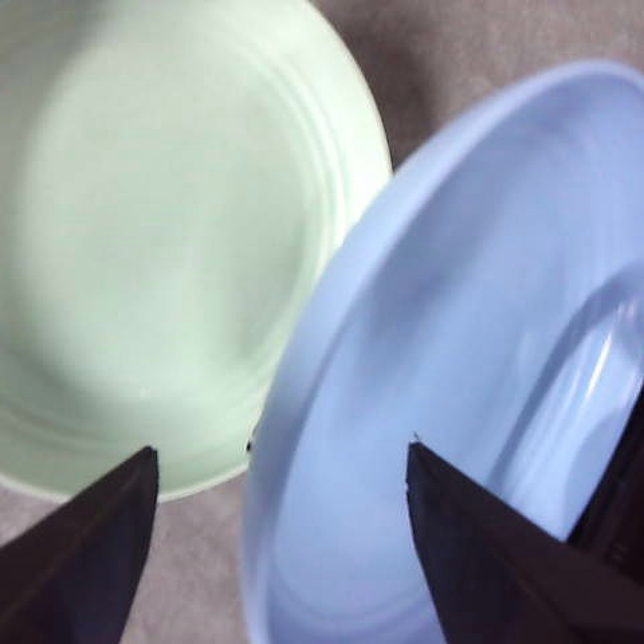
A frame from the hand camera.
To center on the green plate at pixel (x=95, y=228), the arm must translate left.
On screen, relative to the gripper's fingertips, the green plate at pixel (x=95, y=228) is higher.
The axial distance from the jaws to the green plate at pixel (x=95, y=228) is 4.8 in.
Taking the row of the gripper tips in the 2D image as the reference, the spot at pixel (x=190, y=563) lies below it.
